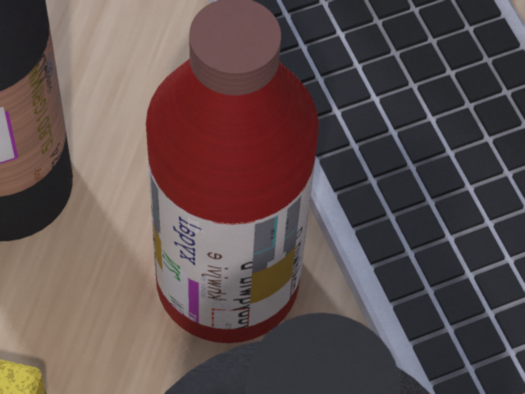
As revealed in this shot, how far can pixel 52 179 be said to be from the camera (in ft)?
2.068

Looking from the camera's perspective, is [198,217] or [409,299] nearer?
[198,217]

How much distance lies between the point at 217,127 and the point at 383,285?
0.498 ft

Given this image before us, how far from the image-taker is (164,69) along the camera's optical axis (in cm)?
69.7

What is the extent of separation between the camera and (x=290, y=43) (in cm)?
68.6

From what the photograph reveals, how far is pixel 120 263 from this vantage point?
648 mm

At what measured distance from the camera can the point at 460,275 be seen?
2.079 ft

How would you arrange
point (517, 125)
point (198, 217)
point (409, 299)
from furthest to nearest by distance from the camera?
point (517, 125), point (409, 299), point (198, 217)

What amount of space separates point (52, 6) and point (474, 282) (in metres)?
0.241

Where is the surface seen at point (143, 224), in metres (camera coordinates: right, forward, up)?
(-0.052, 0.657, -0.012)

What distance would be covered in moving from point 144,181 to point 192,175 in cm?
15.1

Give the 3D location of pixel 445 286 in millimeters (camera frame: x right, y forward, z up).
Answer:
(77, 629, -38)

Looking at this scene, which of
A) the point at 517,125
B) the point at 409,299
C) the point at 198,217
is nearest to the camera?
the point at 198,217

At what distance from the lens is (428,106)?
67.3 centimetres

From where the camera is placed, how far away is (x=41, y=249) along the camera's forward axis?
0.650 metres

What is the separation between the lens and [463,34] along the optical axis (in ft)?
2.268

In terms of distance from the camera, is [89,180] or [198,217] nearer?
[198,217]

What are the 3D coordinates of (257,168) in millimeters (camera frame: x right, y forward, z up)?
(-2, 516, 10)

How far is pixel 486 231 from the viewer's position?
2.106ft

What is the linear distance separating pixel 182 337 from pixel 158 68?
0.137m

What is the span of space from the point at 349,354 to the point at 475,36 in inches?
16.62

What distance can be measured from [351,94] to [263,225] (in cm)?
14.7
